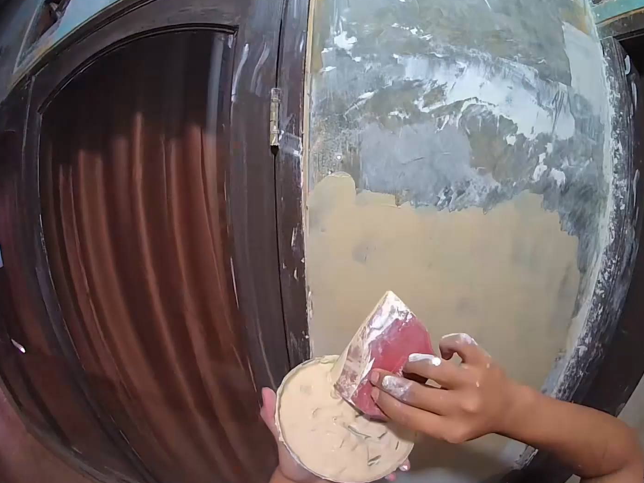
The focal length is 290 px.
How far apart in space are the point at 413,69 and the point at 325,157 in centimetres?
17.9

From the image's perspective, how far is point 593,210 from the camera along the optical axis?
345 mm

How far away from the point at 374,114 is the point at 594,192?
1.435 feet

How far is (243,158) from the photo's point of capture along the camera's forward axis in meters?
0.380

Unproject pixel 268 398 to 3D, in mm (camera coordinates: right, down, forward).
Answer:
(-56, 152, 244)

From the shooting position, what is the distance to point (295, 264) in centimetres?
40.8

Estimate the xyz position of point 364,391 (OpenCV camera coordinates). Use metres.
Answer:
(0.039, 0.149, 0.252)

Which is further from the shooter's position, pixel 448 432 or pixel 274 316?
pixel 274 316

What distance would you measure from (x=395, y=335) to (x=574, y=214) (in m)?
0.411

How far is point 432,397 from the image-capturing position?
0.187 metres

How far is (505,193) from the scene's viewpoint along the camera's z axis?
358mm

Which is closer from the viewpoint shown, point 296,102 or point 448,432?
point 448,432

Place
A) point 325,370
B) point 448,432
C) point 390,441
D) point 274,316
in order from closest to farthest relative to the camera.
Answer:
1. point 448,432
2. point 390,441
3. point 325,370
4. point 274,316

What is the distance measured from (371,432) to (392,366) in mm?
82

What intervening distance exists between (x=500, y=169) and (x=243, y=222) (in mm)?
388

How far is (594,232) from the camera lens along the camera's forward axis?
35.5 centimetres

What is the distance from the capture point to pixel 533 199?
35.8 cm

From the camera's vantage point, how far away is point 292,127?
36.1 cm

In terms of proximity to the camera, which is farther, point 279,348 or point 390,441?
point 279,348

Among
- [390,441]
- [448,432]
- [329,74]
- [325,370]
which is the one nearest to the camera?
[448,432]

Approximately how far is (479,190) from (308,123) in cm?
25.9

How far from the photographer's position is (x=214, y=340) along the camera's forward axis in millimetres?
706

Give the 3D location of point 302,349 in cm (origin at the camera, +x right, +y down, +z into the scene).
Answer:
(-3.4, 17.5, 44.0)
